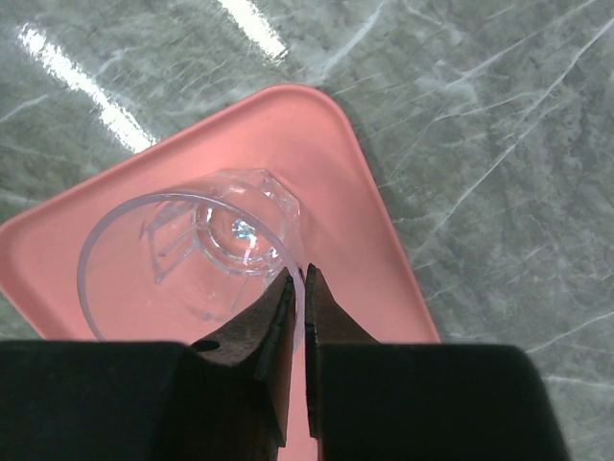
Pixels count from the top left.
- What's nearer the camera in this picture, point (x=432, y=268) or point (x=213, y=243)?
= point (x=213, y=243)
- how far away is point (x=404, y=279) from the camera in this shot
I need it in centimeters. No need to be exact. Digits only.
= 24
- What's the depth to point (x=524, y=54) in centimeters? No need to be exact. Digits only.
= 20
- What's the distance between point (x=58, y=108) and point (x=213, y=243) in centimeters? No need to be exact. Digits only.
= 11
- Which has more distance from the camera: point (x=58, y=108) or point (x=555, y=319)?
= point (x=555, y=319)
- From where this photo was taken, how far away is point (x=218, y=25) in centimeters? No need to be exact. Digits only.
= 19
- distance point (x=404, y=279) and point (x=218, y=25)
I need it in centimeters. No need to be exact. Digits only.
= 18
